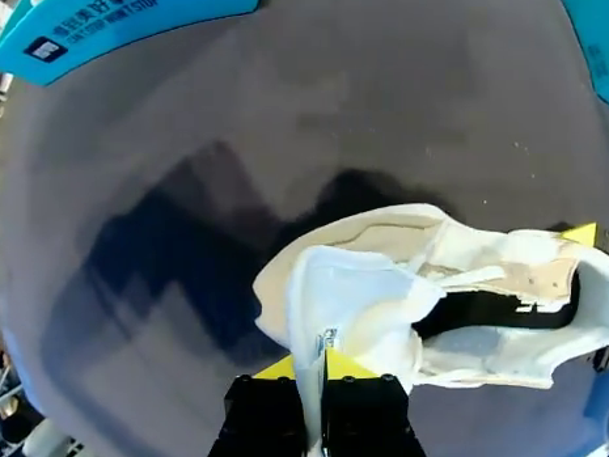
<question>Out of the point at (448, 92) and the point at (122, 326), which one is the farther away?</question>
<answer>point at (122, 326)</answer>
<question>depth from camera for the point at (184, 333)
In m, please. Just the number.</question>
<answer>0.226</answer>
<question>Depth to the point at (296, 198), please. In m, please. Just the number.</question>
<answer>0.209</answer>
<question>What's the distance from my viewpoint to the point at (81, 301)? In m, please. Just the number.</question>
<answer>0.242</answer>
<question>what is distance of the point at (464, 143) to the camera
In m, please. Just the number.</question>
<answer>0.192</answer>
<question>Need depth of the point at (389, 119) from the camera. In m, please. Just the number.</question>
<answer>0.198</answer>
